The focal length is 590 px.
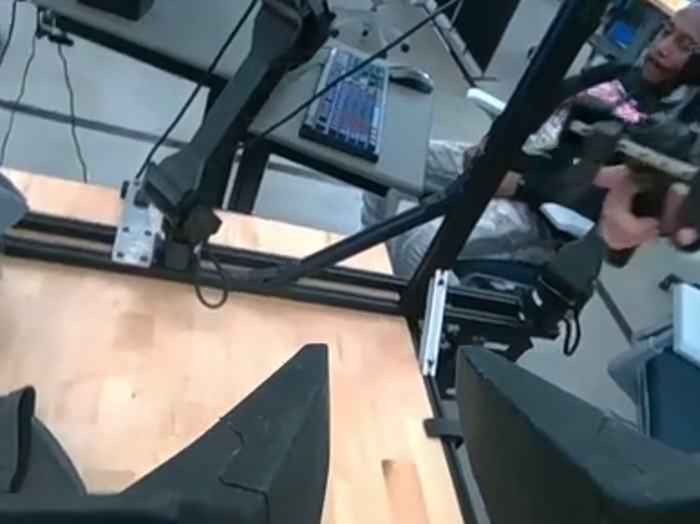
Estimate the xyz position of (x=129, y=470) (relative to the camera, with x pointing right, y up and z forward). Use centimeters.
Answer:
(-22.6, -21.4, 59.0)

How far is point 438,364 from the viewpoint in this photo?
0.889 meters

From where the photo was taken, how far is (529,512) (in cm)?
7.6

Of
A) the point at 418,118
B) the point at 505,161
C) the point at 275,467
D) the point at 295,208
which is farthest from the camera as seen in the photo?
the point at 295,208

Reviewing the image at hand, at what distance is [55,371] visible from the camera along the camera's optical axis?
640 millimetres

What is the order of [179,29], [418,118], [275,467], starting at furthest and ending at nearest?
1. [418,118]
2. [179,29]
3. [275,467]

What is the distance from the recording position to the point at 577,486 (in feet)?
0.209

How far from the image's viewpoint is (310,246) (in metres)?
0.955

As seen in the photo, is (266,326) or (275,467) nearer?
(275,467)

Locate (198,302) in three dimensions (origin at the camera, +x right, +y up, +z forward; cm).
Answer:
(-20.8, -5.6, 79.3)

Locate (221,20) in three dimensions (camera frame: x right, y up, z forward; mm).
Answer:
(-253, 475, 1140)

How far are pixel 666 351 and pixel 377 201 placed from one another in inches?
38.05

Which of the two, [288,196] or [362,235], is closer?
[362,235]

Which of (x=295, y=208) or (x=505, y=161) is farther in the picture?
(x=295, y=208)

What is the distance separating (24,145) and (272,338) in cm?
185.6

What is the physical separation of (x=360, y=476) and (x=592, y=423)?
64.9cm

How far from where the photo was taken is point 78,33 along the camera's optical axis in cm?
100.5

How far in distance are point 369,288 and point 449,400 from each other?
0.206 meters

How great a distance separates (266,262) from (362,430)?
0.962 ft

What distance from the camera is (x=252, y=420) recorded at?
0.075m

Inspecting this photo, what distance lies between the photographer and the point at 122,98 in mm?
2624

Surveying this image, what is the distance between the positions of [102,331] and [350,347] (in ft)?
1.080

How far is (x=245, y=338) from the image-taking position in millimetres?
774
